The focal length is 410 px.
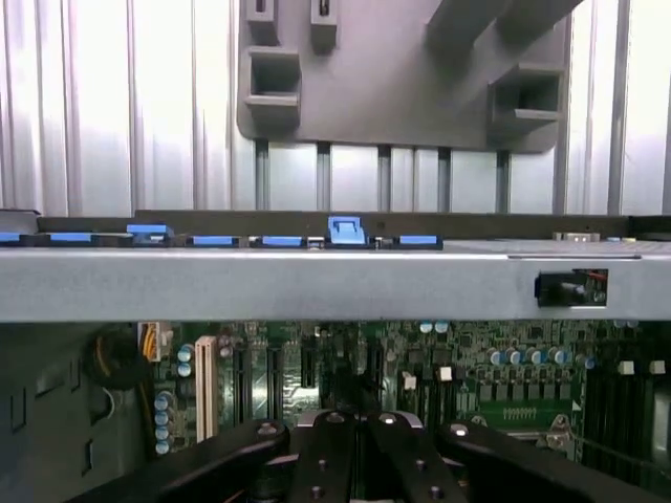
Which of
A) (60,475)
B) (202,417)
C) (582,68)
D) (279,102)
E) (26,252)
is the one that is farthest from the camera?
(582,68)

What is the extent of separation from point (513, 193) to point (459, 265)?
199 mm

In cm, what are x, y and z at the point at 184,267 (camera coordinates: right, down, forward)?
(-3.6, 0.3, 10.0)

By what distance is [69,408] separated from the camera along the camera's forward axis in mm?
180

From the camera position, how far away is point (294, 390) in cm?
25.6

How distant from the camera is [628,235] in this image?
264mm

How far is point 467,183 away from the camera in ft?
0.899

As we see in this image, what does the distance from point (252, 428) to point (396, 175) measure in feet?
0.671

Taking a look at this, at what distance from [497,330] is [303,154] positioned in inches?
6.58

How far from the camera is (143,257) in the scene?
0.099m

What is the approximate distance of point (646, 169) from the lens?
0.280 m

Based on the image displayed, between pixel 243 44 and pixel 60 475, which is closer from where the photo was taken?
pixel 60 475

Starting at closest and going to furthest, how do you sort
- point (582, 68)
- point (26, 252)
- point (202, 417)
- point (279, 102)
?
point (26, 252) < point (279, 102) < point (202, 417) < point (582, 68)

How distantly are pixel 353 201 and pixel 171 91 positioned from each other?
0.441 ft

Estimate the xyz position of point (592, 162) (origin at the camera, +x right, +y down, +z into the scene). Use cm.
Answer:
(17.5, -6.3, 27.8)

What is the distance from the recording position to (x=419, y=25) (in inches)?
10.23

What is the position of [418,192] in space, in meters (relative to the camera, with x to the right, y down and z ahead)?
(0.056, -0.042, 0.272)

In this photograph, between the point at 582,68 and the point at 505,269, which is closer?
the point at 505,269

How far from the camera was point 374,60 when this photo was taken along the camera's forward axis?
0.853 feet

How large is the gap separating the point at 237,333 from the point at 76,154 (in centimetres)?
15.2

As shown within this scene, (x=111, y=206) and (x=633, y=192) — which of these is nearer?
(x=111, y=206)

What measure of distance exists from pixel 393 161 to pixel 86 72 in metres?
0.201

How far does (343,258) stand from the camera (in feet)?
0.335
